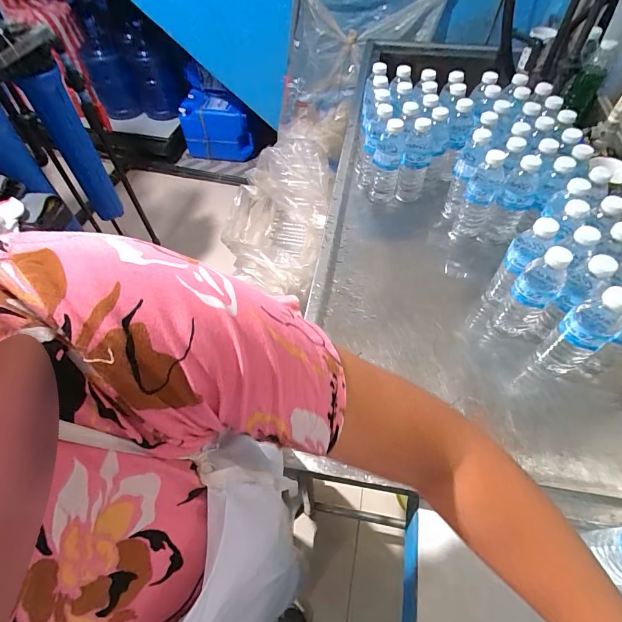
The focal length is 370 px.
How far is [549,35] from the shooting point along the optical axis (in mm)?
1145

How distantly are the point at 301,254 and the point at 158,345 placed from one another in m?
1.072

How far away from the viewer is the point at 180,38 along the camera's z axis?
1954 mm

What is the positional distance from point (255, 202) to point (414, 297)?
90.2cm

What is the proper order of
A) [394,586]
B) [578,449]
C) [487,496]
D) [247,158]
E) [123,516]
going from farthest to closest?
[247,158] → [394,586] → [578,449] → [487,496] → [123,516]

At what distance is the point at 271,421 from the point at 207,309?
7.6 centimetres

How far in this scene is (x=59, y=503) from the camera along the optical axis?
0.523 ft

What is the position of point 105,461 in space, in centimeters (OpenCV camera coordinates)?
(-9.9, 7.2, 17.6)

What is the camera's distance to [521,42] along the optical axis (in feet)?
4.330

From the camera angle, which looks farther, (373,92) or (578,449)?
(373,92)

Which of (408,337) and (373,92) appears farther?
(373,92)

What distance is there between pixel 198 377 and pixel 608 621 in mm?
324

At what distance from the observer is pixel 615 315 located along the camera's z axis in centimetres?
47.2

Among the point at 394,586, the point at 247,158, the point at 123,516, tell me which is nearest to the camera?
the point at 123,516

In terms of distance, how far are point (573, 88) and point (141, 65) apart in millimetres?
2422

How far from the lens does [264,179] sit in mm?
1331

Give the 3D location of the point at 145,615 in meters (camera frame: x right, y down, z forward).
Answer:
(-0.090, 0.165, 0.199)

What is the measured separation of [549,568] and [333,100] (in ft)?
6.520

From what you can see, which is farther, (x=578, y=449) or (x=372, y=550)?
(x=372, y=550)

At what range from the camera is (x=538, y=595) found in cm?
26.3

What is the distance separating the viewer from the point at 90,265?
0.558 feet

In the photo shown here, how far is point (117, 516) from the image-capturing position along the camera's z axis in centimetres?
17.8

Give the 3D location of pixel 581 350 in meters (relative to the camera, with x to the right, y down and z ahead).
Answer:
(0.389, 0.056, 0.526)
